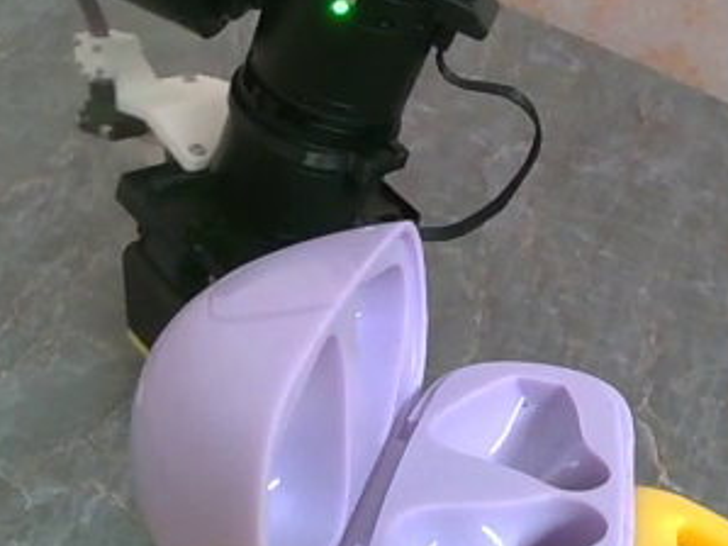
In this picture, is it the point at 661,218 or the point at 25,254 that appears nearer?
the point at 25,254

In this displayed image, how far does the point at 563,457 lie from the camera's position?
8.9 cm

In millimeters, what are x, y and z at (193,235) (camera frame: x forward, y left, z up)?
(337, 57, 13)

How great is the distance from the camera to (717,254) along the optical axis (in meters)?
0.529

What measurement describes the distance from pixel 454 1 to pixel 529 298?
0.751ft

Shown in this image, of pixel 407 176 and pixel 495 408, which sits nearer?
pixel 495 408

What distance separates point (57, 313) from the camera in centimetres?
44.4

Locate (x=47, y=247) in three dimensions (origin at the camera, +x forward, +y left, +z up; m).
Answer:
(0.473, 0.149, 0.013)

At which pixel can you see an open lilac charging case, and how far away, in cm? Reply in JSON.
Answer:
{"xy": [497, 532], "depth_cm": 7.4}

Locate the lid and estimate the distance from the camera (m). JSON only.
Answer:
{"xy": [276, 435], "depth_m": 0.061}

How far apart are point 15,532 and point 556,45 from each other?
0.484 metres

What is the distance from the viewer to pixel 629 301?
49.3cm

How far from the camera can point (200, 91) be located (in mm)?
389

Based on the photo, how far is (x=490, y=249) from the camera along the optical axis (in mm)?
510

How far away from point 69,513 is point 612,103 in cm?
42.9

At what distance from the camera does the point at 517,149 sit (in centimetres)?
58.0

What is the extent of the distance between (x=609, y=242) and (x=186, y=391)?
0.483 m

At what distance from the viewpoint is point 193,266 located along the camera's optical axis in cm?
34.0

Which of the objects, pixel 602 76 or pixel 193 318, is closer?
pixel 193 318
